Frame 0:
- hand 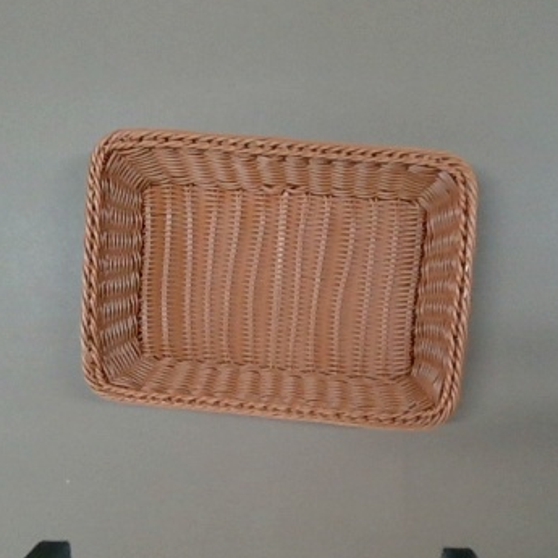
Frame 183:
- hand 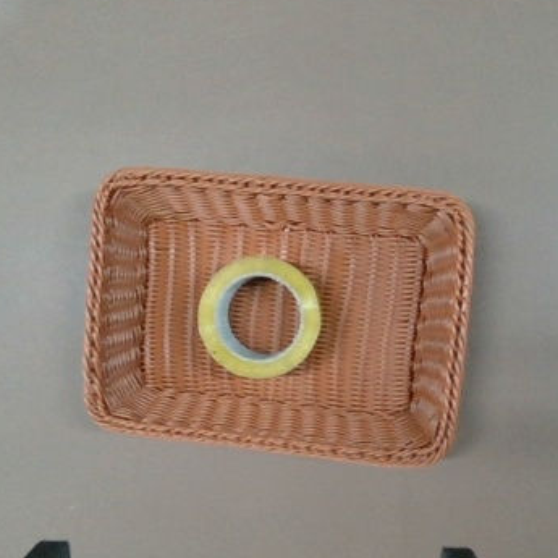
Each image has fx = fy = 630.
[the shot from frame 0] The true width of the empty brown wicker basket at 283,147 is twenty-five centimetres.
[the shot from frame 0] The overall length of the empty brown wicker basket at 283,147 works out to thirty-five centimetres.
